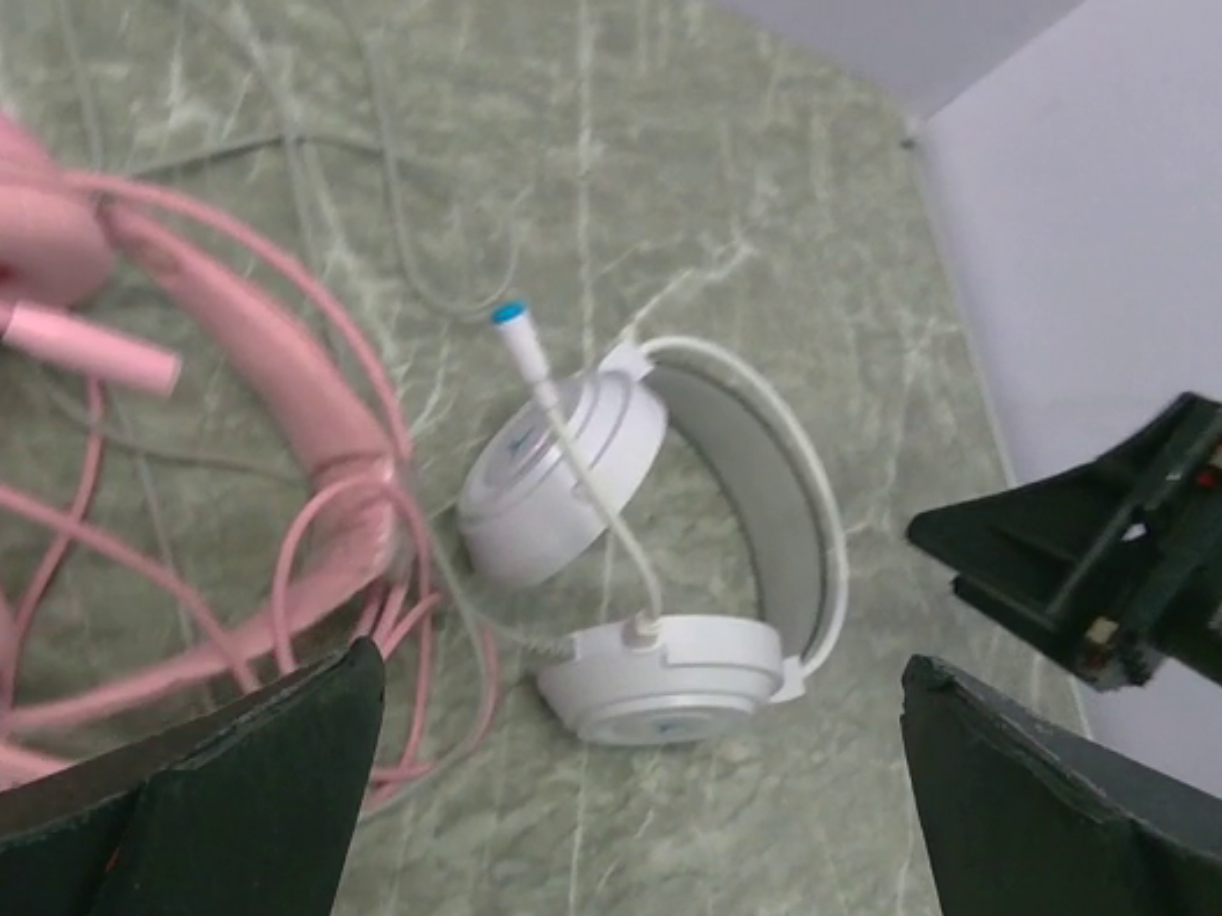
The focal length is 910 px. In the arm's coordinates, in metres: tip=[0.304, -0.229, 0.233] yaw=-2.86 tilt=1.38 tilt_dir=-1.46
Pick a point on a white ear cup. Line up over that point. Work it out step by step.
White ear cup: at (687, 685)
Spot straight below the gripper: (229, 816)
Gap right in the image ≈ 0.121 m
Gap up in the image ≈ 0.051 m
Image right, in the arm's axes = (cos(yaw), sin(yaw)) = (cos(-2.86), sin(-2.86)) = (-0.961, -0.278)
Image up, in the arm's axes = (-sin(yaw), cos(yaw)) = (0.278, -0.961)
Move = gap right × image right + gap up × image up = 0.121 × (-0.961, -0.278) + 0.051 × (0.278, -0.961) = (-0.102, -0.083) m
New position = tip + move = (0.304, -0.229) + (-0.102, -0.083) = (0.202, -0.312) m
Distance to move = √((-0.102)² + (-0.083)²) = 0.132 m
Lined up before the move (within 0.02 m)? 0.132 ≥ 0.02, so no
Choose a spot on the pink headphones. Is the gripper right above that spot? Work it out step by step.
Pink headphones: at (33, 230)
Spot straight below the gripper: (229, 816)
Gap right in the image ≈ -0.101 m
Gap up in the image ≈ 0.123 m
Image right, in the arm's axes = (cos(yaw), sin(yaw)) = (cos(-2.86), sin(-2.86)) = (-0.961, -0.278)
Image up, in the arm's axes = (-sin(yaw), cos(yaw)) = (0.278, -0.961)
Move = gap right × image right + gap up × image up = -0.101 × (-0.961, -0.278) + 0.123 × (0.278, -0.961) = (0.131, -0.090) m
New position = tip + move = (0.304, -0.229) + (0.131, -0.090) = (0.435, -0.319) m
Distance to move = √(0.131² + (-0.090)²) = 0.159 m
Lined up (within 0.02 m)? 0.159 ≥ 0.02, so no
